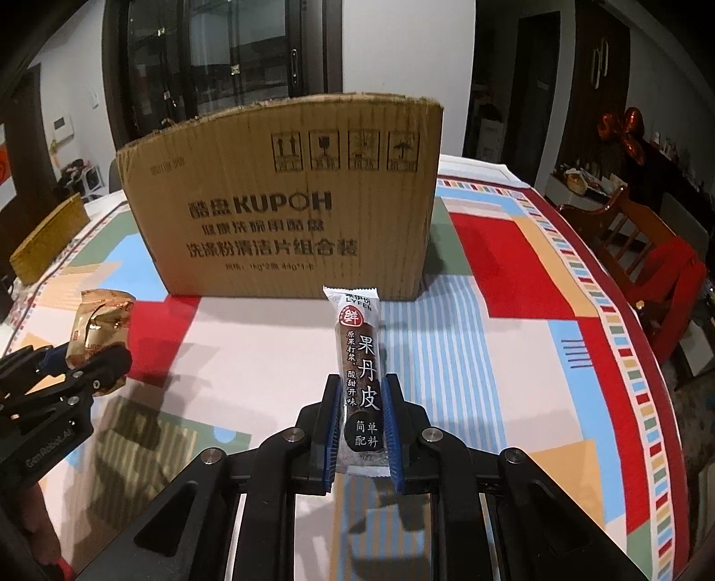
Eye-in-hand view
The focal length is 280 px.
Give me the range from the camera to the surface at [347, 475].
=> About 13.3 centimeters.
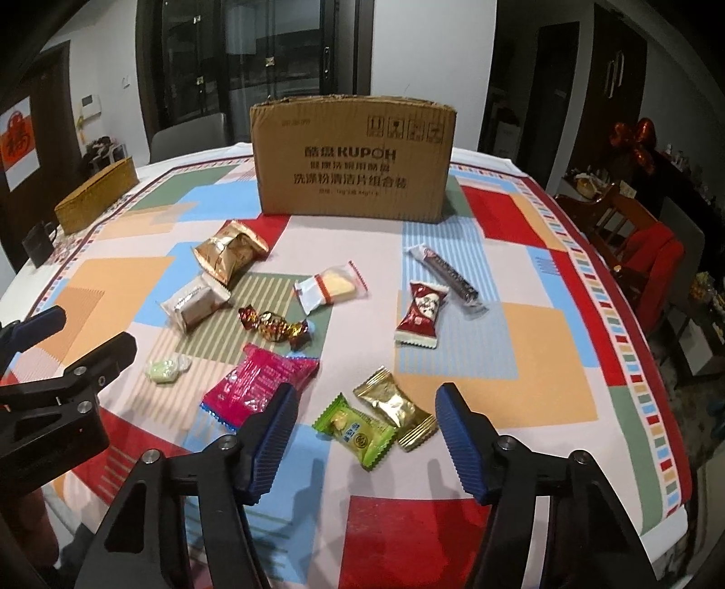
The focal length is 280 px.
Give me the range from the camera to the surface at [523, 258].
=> About 30.4 centimeters.
